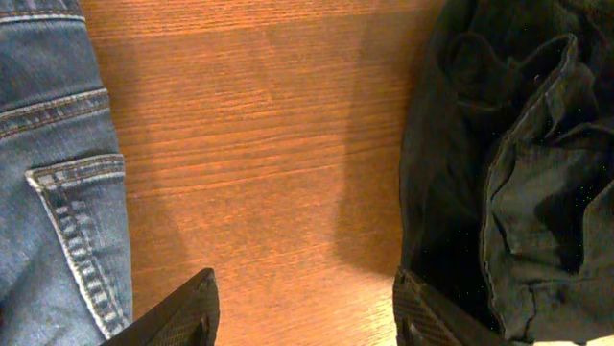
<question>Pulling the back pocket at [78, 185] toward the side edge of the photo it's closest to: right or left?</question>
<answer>left</answer>
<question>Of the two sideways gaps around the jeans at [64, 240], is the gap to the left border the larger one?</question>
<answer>no</answer>
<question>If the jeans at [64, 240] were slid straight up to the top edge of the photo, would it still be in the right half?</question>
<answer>no</answer>
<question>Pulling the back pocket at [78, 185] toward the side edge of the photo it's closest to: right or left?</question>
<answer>left</answer>
